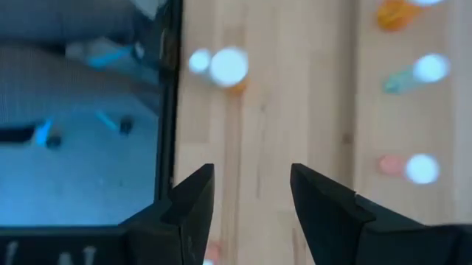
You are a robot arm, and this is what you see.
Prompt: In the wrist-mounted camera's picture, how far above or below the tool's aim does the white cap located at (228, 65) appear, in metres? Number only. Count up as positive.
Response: +0.029

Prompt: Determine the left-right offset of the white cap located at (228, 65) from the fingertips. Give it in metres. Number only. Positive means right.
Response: -0.018

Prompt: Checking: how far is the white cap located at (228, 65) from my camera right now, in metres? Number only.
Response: 0.287

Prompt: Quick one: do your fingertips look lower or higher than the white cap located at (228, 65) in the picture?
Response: lower

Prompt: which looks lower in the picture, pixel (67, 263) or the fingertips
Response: pixel (67, 263)

